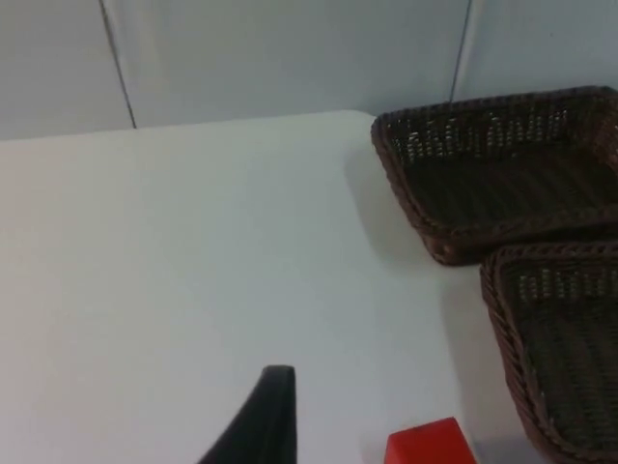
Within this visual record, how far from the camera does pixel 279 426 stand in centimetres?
8.9

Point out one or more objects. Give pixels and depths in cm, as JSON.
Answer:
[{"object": "red cube", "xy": [430, 445], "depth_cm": 39.1}]

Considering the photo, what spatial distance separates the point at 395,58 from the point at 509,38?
136 millimetres

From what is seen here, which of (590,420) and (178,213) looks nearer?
(590,420)

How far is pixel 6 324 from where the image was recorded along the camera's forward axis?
1.683 feet

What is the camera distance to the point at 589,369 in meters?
0.471

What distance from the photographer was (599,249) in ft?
1.623

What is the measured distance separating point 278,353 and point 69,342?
17.6cm

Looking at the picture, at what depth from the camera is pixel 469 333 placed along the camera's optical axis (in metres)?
0.508

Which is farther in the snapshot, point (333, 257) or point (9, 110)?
point (9, 110)

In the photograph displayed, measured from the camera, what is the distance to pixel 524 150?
0.656 m

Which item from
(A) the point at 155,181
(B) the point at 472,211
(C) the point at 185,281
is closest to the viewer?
(C) the point at 185,281

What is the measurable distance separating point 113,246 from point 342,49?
1.089 ft

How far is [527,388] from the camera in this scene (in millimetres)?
407

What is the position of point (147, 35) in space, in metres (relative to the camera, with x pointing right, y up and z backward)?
(-0.173, 0.217, -0.623)

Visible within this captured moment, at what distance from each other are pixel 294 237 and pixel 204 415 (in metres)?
0.199

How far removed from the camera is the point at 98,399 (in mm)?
465

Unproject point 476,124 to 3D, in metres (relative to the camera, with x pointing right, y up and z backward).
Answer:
(0.173, 0.127, -0.631)
